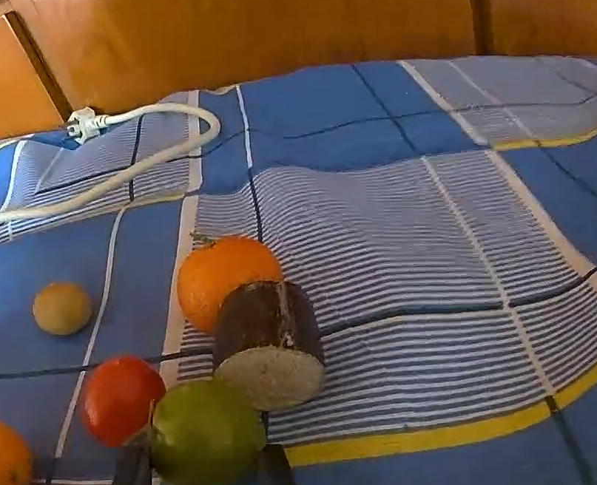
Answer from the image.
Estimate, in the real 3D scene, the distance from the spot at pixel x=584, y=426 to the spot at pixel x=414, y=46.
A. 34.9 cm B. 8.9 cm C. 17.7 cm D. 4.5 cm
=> A
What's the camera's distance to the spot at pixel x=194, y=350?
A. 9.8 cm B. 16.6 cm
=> B
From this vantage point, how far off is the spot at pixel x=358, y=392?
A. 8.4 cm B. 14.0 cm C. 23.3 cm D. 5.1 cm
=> B
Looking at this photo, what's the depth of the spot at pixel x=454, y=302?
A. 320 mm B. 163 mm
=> B
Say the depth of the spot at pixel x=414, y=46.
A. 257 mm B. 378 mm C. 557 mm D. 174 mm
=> B
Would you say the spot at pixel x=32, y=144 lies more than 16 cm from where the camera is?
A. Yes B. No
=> A
